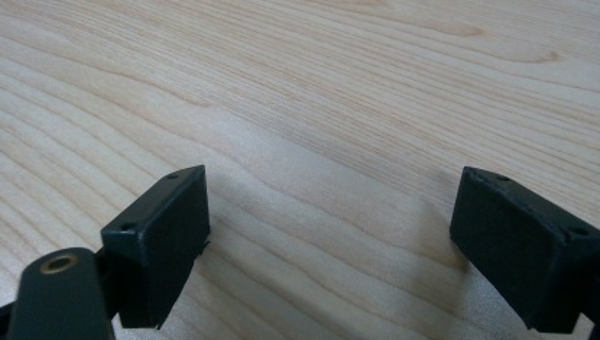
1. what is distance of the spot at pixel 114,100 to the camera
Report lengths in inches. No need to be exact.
The camera is 5 inches from the spot at pixel 114,100.
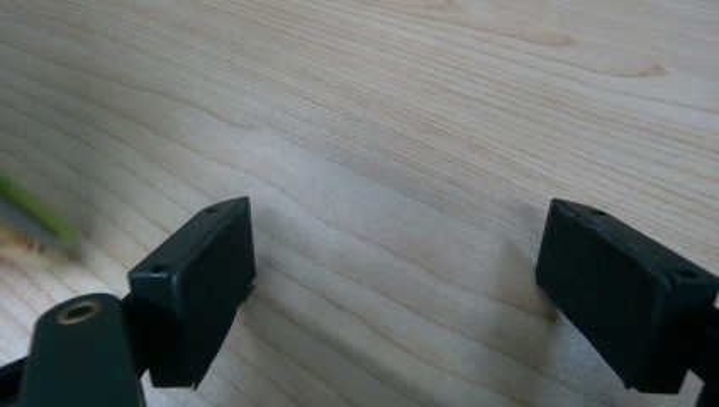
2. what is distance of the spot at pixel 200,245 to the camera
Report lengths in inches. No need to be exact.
The camera is 3 inches from the spot at pixel 200,245.
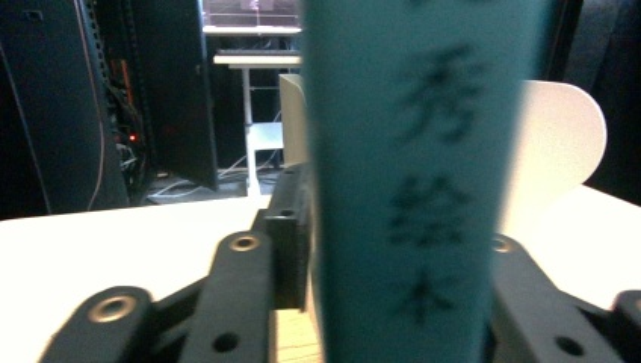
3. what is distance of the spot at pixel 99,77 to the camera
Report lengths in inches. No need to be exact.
The camera is 45 inches from the spot at pixel 99,77.
